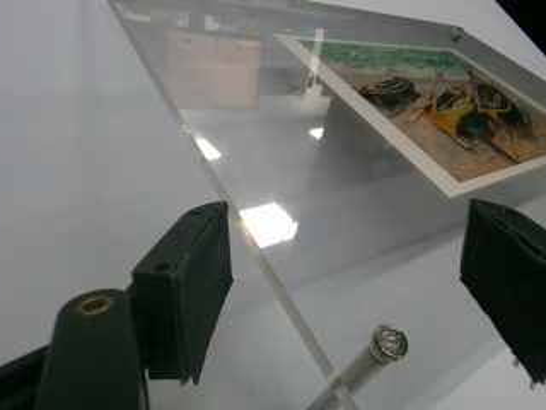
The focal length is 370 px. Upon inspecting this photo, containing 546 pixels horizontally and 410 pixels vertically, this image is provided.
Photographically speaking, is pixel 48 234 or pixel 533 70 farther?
pixel 533 70

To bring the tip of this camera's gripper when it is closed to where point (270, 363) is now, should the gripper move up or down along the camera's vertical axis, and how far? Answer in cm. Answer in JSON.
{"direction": "down", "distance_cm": 4.9}

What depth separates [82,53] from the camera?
0.583 ft

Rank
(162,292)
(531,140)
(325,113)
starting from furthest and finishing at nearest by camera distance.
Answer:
(531,140) → (325,113) → (162,292)

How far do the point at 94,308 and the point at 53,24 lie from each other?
6.64 inches

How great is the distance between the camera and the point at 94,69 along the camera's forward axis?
175 mm

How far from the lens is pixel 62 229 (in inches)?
5.24

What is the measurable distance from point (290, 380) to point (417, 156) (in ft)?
0.32

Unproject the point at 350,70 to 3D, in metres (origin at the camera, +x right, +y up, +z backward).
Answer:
(0.041, 0.070, -0.191)

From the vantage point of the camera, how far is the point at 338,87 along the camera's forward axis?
6.89 inches

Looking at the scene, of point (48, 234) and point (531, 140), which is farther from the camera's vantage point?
point (531, 140)

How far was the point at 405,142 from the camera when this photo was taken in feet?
0.49

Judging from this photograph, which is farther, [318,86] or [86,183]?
[318,86]

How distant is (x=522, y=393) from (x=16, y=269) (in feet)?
0.69

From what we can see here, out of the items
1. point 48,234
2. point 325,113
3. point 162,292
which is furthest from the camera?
point 325,113

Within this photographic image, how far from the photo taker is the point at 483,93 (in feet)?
0.74

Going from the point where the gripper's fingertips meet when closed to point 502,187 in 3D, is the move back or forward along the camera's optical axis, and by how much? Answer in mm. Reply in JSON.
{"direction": "forward", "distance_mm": 42}

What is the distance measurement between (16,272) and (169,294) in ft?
0.28

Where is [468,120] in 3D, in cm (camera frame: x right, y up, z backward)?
(10.3, 4.5, -18.7)

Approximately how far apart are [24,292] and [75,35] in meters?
0.12

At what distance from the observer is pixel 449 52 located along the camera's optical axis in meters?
0.27

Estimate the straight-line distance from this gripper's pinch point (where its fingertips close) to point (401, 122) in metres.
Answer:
0.08

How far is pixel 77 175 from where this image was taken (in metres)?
0.14

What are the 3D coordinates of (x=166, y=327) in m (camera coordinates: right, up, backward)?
(-0.018, -0.021, -0.066)

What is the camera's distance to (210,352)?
0.13m

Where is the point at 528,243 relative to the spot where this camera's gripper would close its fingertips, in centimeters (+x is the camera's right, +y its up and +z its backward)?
(3.2, 0.0, 4.1)
